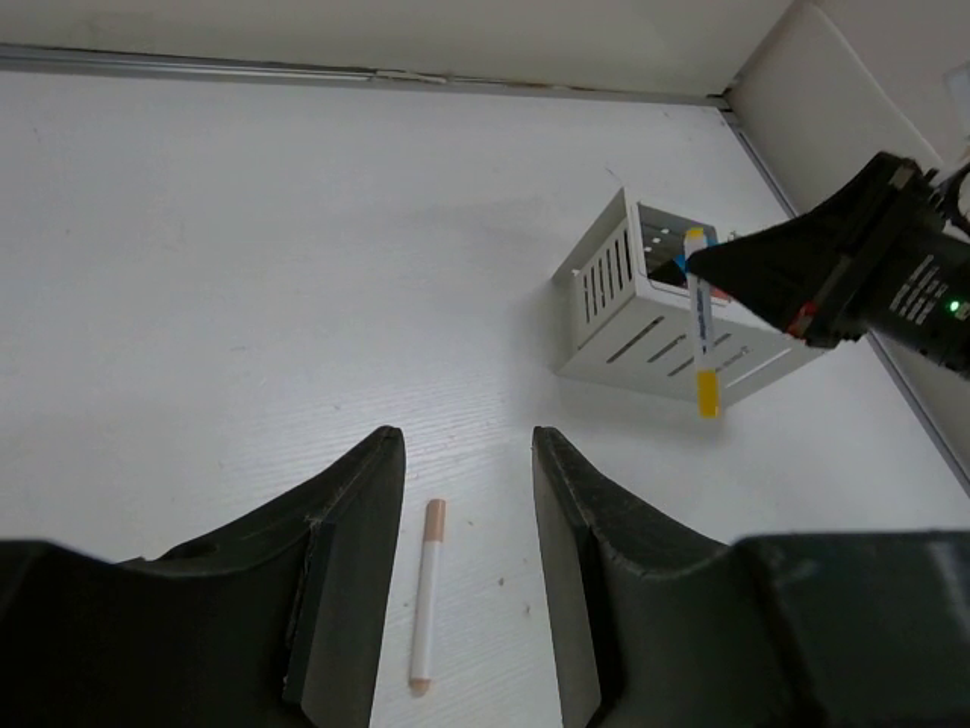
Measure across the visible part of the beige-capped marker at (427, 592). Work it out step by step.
Real span ≈ 12.4 cm
Edges: (419, 695), (435, 500)
Apparent span = √((435 − 419)² + (695 − 500)²) = 196 px
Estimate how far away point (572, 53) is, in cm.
72.0
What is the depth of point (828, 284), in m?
0.30
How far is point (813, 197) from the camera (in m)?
0.81
